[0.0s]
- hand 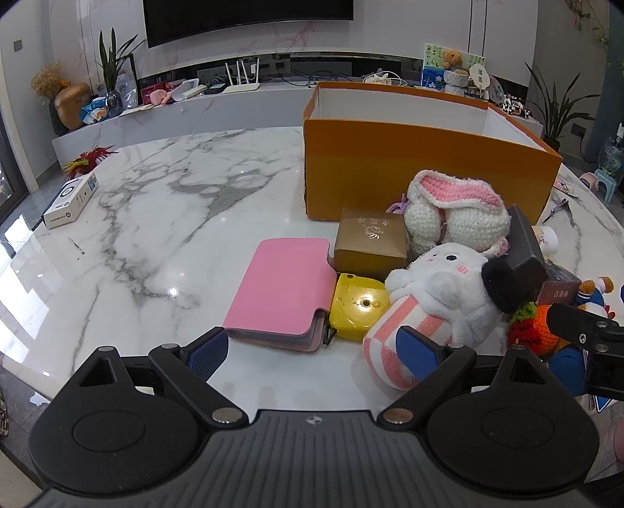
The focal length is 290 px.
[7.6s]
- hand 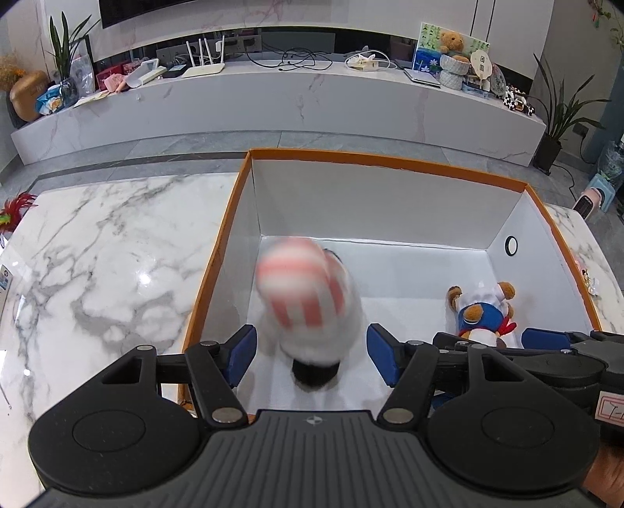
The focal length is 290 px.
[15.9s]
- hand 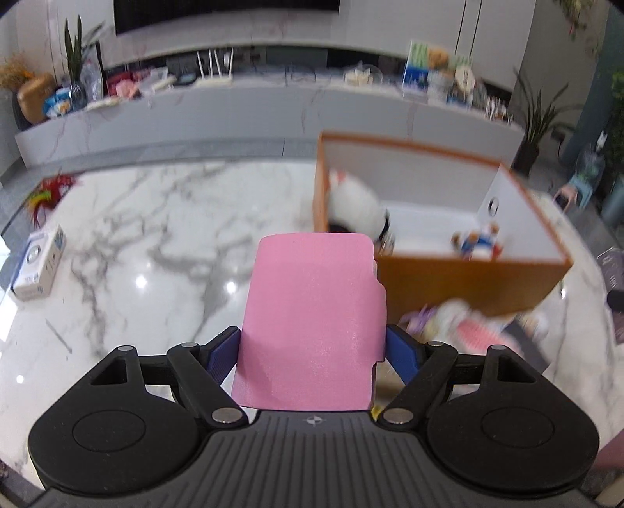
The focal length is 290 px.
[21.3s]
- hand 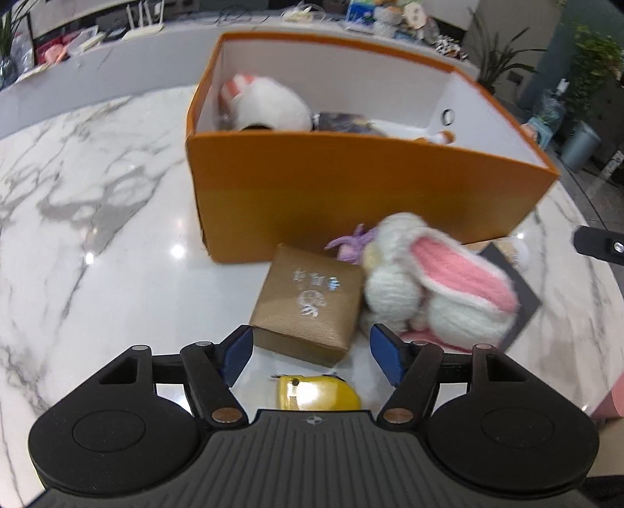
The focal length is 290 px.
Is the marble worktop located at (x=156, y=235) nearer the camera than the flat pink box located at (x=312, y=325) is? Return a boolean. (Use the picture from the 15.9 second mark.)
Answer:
false
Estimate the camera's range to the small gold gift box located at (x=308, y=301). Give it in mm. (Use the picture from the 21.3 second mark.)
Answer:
162 millimeters
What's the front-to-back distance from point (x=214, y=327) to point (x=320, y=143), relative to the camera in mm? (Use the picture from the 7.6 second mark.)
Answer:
1064 millimeters
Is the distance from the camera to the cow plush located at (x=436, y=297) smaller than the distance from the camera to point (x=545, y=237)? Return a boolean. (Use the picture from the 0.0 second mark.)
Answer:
true
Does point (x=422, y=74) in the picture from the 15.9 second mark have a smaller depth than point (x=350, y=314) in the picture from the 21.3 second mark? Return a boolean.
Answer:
false
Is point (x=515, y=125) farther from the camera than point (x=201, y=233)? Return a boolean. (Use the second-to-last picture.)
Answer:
true
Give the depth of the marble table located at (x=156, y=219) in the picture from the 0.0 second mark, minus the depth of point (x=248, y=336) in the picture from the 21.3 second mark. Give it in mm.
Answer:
211 millimeters
